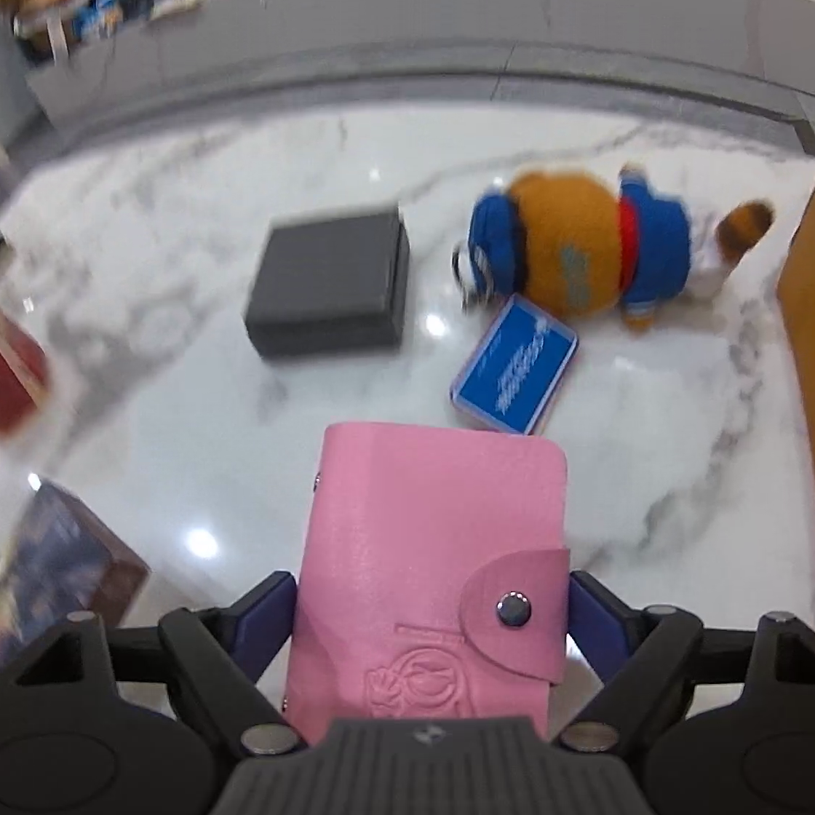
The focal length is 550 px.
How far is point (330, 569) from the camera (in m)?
0.124
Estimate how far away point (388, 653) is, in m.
0.115
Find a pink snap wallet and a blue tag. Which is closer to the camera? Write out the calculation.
Pink snap wallet: at (434, 559), depth ≈ 12.4 cm
Blue tag: at (514, 366), depth ≈ 23.0 cm
Compare the depths: 12.4 < 23.0
Closer: pink snap wallet
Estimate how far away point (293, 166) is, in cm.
35.0
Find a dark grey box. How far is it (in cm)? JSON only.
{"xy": [332, 289], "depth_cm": 24.0}
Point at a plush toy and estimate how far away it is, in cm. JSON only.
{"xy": [587, 246], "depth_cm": 21.1}
